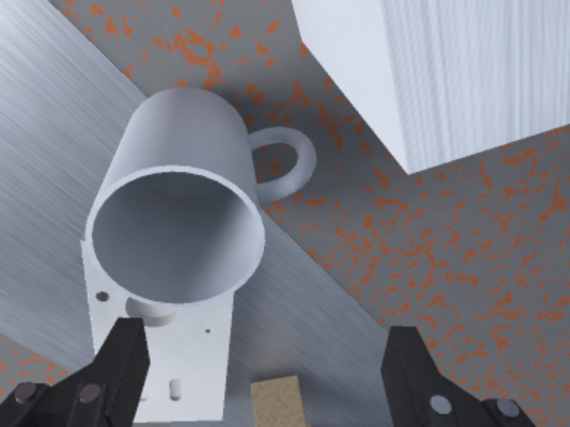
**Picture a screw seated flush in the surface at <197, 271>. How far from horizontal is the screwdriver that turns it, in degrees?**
0°

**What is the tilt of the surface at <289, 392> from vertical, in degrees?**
33°

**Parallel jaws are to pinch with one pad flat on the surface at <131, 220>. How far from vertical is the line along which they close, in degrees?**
90°

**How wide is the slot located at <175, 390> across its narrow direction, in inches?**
0.4 inches

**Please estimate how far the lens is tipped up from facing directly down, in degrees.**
35°

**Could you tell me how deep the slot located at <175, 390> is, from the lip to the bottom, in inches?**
0.2 inches

